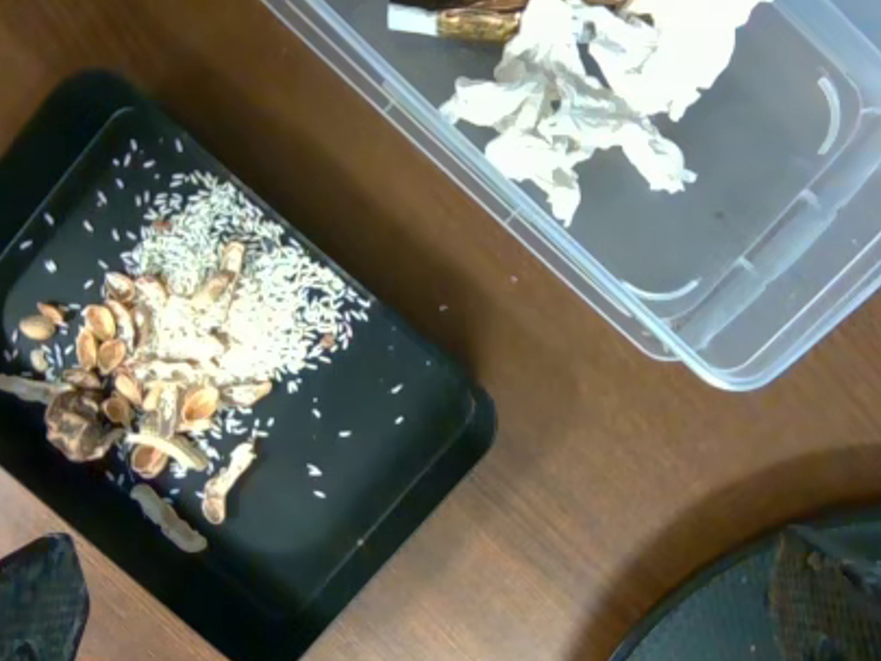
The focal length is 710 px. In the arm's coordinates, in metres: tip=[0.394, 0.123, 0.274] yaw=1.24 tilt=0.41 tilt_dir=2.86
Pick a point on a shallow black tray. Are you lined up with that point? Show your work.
Shallow black tray: at (259, 592)
Where the gripper would land: (442, 366)
Error right in the picture ≈ -0.099 m
Error up in the picture ≈ -0.127 m
Picture right, in the arm's axes = (cos(yaw), sin(yaw)) = (cos(1.24), sin(1.24)) = (0.325, 0.946)
Picture up, in the arm's axes = (-sin(yaw), cos(yaw)) = (-0.946, 0.325)
Move = error right × picture right + error up × picture up = -0.099 × (0.325, 0.946) + (-0.127) × (-0.946, 0.325) = (0.088, -0.135) m
Goal = tip + move = (0.394, 0.123) + (0.088, -0.135) = (0.482, -0.012) m
Length of the move = √(0.088² + (-0.135)²) = 0.161 m
Lined up (within 0.02 m)? 0.161 ≥ 0.02, so no
